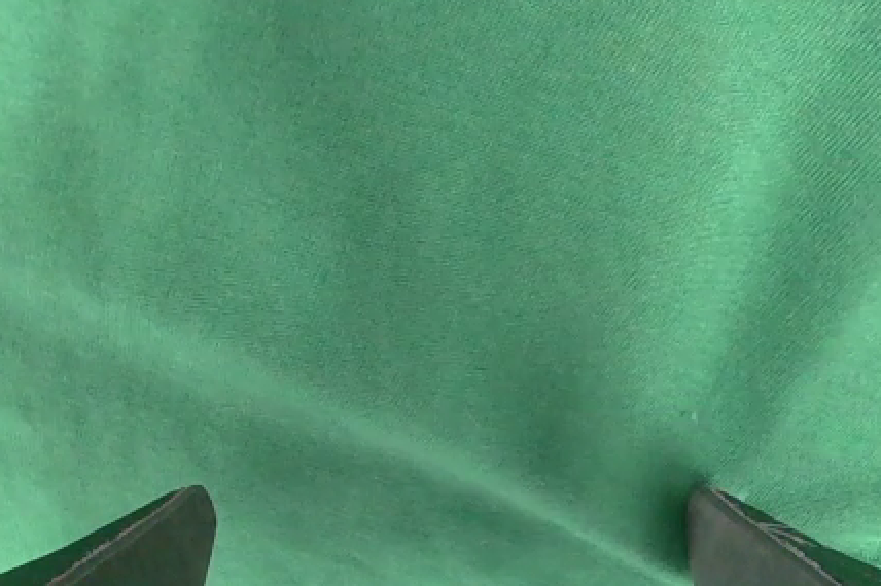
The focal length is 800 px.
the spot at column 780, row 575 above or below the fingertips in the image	below
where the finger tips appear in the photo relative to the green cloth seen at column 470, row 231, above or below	below
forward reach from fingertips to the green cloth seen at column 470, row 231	1.5 cm
